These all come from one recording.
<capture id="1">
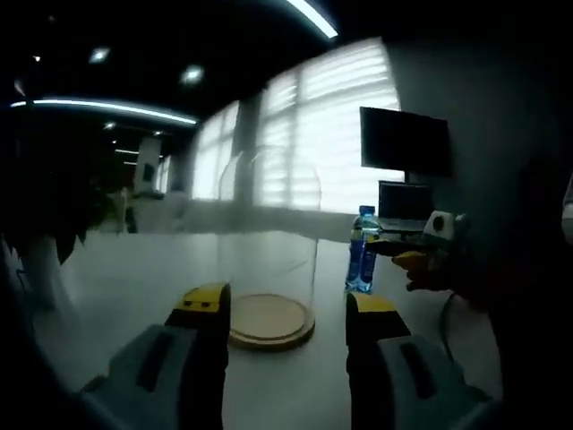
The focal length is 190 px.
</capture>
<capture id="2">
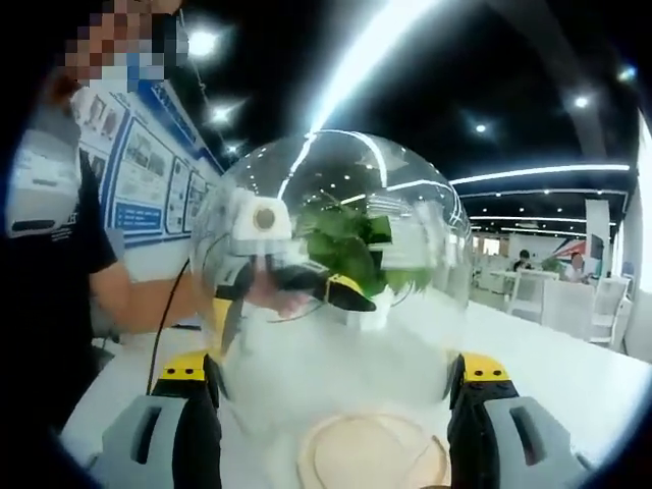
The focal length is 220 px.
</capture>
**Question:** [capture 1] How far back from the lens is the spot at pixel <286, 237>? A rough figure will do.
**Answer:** 27 centimetres

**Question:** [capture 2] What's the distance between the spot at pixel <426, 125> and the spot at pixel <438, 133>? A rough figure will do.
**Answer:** 26 centimetres

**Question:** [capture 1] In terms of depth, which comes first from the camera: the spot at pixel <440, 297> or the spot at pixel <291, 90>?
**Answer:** the spot at pixel <440, 297>

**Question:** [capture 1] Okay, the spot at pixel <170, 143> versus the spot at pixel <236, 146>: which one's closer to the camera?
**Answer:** the spot at pixel <236, 146>

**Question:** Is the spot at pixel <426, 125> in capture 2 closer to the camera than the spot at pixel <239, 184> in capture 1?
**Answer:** no

